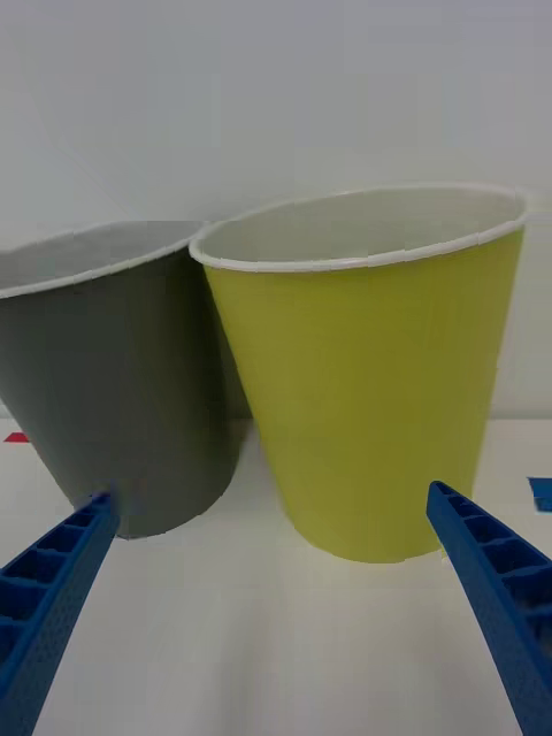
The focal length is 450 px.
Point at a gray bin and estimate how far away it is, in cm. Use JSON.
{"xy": [120, 357], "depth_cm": 29.2}
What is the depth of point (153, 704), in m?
0.262
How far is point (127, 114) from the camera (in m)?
0.384
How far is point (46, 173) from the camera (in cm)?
42.3
